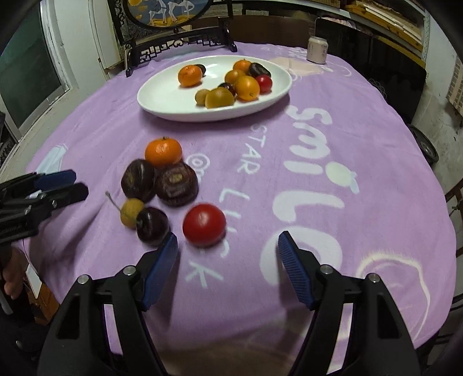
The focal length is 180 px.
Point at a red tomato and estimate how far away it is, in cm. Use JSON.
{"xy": [204, 225], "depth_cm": 11.9}
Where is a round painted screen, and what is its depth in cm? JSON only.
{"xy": [176, 40], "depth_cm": 44.2}
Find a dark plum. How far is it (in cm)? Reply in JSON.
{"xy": [152, 226], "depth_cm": 12.0}
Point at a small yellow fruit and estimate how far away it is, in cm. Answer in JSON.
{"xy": [132, 212], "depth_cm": 13.0}
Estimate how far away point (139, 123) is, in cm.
23.8
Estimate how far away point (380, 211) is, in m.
0.13
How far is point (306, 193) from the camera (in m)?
0.15
